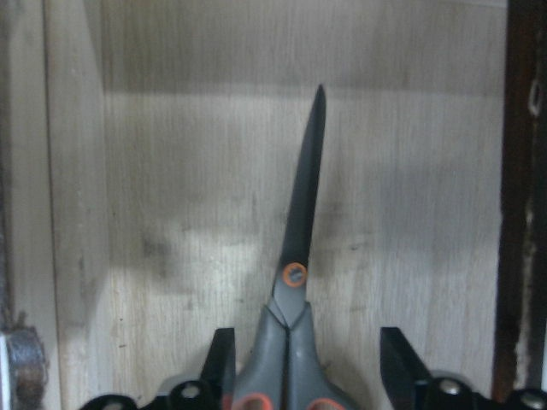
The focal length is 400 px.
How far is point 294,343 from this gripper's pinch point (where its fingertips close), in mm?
22

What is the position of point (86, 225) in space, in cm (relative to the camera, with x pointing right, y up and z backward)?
(-6.9, -0.8, -14.3)

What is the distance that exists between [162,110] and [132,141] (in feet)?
0.062

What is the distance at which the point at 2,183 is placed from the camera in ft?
0.349

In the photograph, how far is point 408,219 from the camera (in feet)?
0.661

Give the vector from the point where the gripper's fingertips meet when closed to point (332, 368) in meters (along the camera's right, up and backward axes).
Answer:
(0.016, -0.026, -0.042)

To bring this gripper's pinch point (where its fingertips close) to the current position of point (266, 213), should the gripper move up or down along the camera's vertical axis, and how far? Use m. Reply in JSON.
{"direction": "up", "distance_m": 0.054}

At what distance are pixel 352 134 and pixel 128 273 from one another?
0.407ft

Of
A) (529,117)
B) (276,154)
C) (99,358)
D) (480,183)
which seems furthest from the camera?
(480,183)

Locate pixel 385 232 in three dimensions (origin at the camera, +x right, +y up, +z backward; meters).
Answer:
(0.055, -0.014, -0.200)

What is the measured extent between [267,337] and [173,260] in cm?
5.6

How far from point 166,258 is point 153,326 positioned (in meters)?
0.033

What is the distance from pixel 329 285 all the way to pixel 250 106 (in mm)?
95

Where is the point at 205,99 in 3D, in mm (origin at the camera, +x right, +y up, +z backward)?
(-32, 47, -179)

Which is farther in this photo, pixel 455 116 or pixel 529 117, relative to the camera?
pixel 455 116

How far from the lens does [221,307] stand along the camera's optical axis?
18.9cm

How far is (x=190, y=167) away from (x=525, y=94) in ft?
0.429

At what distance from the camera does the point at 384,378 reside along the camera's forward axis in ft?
0.491

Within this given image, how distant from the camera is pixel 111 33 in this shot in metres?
0.169

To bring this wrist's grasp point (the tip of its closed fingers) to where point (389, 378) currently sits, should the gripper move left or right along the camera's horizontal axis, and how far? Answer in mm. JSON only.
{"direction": "right", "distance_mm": 29}

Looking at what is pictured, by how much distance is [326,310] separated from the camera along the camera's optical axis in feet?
0.652

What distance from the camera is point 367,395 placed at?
0.681ft

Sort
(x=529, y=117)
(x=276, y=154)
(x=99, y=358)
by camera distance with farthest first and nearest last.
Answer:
1. (x=276, y=154)
2. (x=99, y=358)
3. (x=529, y=117)

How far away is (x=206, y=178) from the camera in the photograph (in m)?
0.182

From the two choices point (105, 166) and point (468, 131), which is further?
point (468, 131)

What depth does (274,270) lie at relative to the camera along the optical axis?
192 millimetres

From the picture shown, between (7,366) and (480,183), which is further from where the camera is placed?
(480,183)
